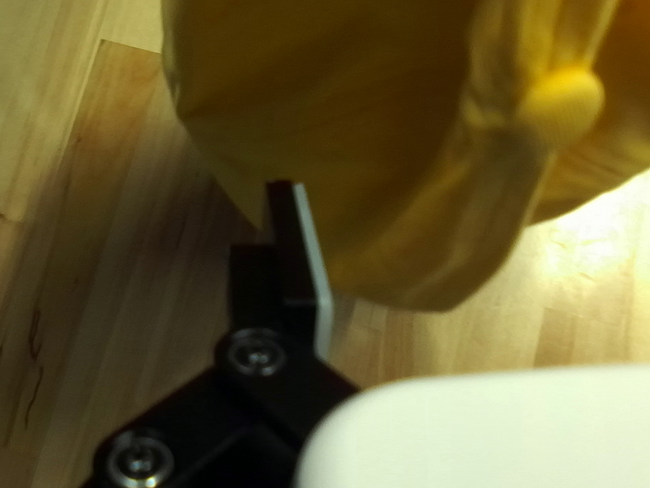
farther item, the point at [281, 304] vs the point at [604, 388] - the point at [281, 304]
the point at [94, 359] camera distance - 18.4 inches
deeper object, the point at [22, 173] vs the point at [285, 293] - the point at [22, 173]
the point at [78, 410] range from camera - 18.1 inches
the point at [116, 54] depth estimate - 19.8 inches
true distance the point at [22, 173] to the point at [94, 359] - 5.2 inches
distance the point at [285, 293] to the point at [116, 54] - 17.2 inches
